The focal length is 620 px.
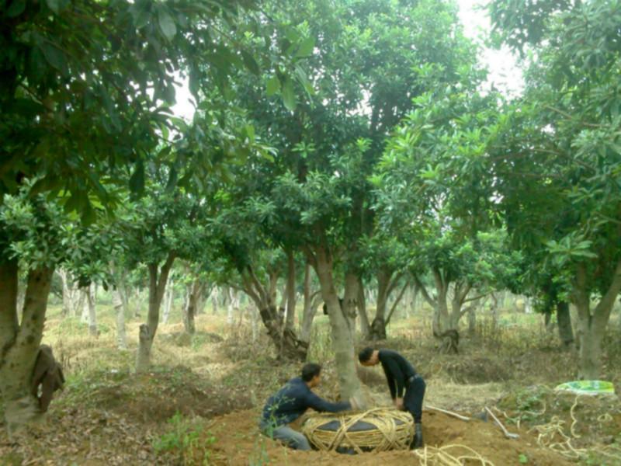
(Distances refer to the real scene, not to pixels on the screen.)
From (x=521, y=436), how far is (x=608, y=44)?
4.62 m

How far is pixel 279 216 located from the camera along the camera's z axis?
9.62 meters

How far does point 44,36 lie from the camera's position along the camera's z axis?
384 centimetres

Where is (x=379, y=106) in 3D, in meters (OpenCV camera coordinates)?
(1.15, -2.11, 10.45)

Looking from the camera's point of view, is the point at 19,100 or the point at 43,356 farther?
the point at 43,356

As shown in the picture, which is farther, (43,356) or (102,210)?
(43,356)

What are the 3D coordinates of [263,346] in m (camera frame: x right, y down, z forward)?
(-1.48, 3.56, 19.69)

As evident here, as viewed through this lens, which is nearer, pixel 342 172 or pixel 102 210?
pixel 102 210

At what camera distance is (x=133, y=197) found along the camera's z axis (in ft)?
13.5

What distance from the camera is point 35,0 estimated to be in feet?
11.2

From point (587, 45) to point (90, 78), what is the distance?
471cm

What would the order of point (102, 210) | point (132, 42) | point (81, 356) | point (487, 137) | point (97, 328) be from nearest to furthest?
point (132, 42)
point (102, 210)
point (487, 137)
point (81, 356)
point (97, 328)

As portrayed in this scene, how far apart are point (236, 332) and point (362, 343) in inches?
193

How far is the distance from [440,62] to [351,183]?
253 cm

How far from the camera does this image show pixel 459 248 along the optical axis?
654 inches

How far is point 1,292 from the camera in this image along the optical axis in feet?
26.2

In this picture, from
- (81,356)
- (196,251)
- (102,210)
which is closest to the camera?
(102,210)

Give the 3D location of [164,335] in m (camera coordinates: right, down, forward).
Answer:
(-5.73, 4.03, 24.45)

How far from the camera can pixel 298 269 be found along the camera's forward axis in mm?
24234

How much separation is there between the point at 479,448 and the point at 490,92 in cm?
470

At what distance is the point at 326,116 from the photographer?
31.9 ft

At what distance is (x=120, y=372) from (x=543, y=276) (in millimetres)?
12042

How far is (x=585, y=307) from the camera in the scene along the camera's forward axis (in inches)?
431
